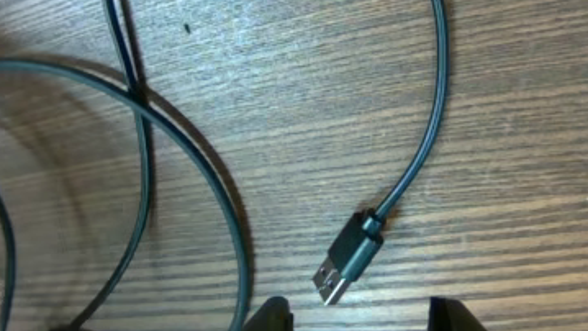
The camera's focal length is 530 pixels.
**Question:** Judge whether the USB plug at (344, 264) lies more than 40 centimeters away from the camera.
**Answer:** no

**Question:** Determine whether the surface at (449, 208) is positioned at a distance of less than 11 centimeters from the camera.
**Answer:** no

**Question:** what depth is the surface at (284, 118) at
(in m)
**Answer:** approx. 0.176 meters

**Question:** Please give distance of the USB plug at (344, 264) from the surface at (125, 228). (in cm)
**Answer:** approx. 9.7 centimeters

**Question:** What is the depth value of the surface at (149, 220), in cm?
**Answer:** approx. 21.8 centimeters

